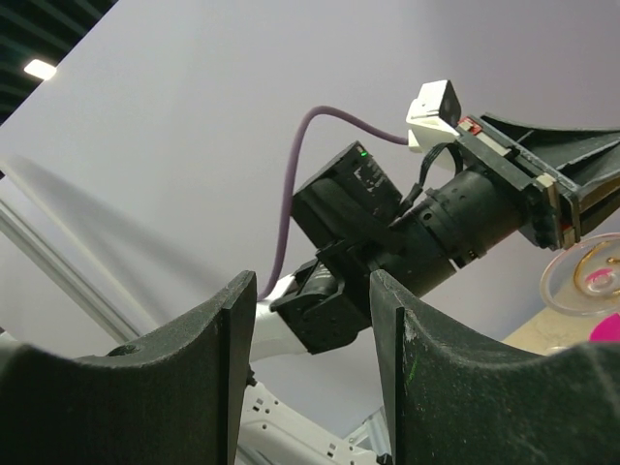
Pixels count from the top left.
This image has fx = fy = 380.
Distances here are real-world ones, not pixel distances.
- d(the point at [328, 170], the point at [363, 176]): 2.4 centimetres.
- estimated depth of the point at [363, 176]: 25.8 centimetres.
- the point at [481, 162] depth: 25.5 centimetres.
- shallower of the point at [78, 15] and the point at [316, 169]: The point at [316, 169].
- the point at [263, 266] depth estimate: 75.7 centimetres.
